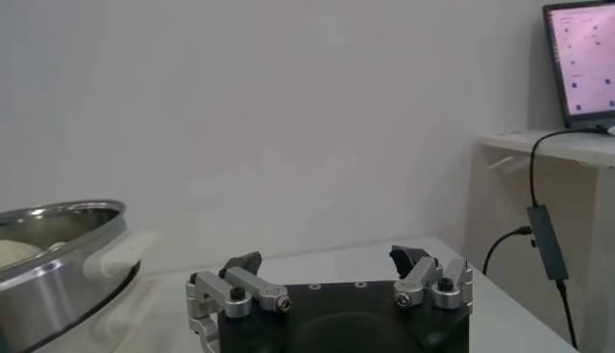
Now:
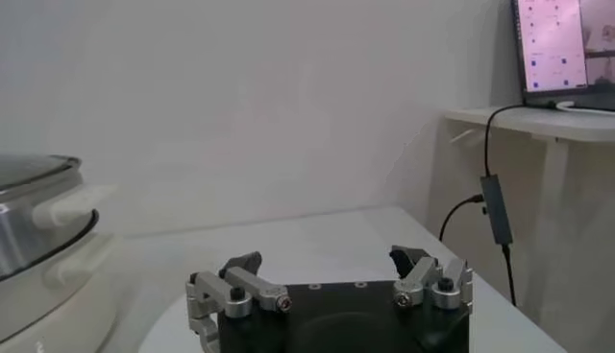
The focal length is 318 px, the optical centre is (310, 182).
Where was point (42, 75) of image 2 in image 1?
[87, 120]
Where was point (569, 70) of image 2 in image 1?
[613, 91]
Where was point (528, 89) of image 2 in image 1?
[571, 112]
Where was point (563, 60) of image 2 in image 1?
[607, 81]
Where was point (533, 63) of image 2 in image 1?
[574, 85]
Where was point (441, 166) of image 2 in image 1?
[479, 194]
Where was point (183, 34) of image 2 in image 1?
[216, 74]
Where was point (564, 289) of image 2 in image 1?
out of view
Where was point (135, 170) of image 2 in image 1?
[169, 207]
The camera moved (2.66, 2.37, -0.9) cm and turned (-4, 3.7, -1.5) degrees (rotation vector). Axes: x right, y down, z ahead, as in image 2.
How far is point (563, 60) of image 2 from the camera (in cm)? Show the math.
In image 1: (607, 81)
Lens distortion: small
Without the rotation = (607, 81) rotated by (4, -3.7, 1.5) degrees = (580, 70)
Parallax in x = 580 - 563 = 17 px
Pixels from centre = 580 - 310 = 270 px
Depth = (focal length * move right - pixels from centre * move ahead) / parallax = (318 * 2.66 - 270 * (-0.9)) / 17 = (845.88 - (-243)) / 17 = 1088.88 / 17 = 64.1 cm
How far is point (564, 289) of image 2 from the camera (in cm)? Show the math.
In image 1: out of view, so can't triangulate
Depth ~ 66.2 cm
